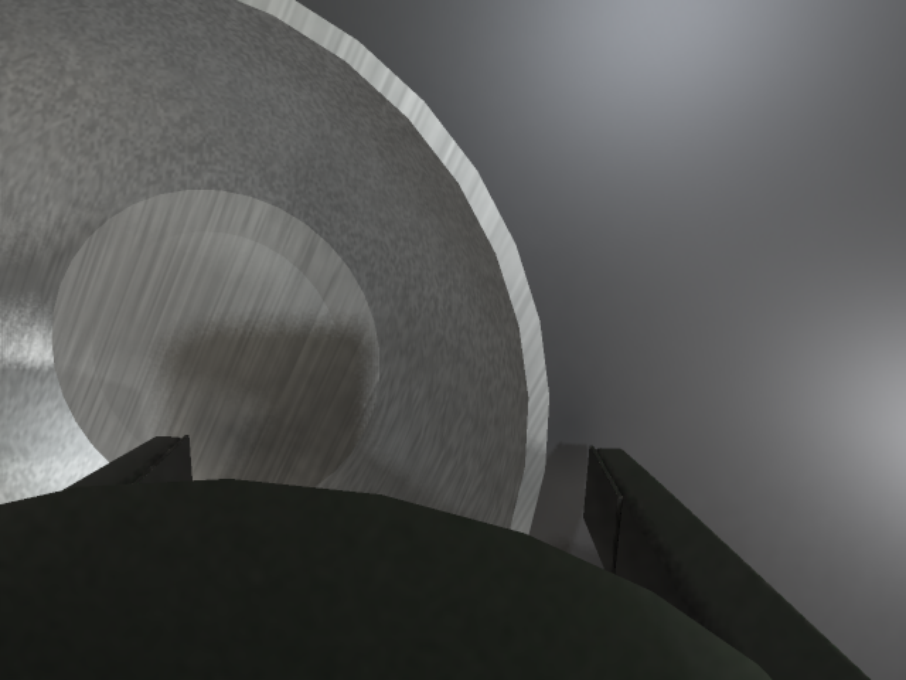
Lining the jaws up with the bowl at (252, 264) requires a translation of 2.8 cm to the left and 4.0 cm up.
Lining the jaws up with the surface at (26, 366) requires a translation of 7.5 cm to the left and 2.0 cm up.
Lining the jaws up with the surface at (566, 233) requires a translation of 3.6 cm to the right and 4.6 cm up.
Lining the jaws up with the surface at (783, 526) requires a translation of 8.6 cm to the right and 1.8 cm down.
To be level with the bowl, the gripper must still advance 1.2 cm.
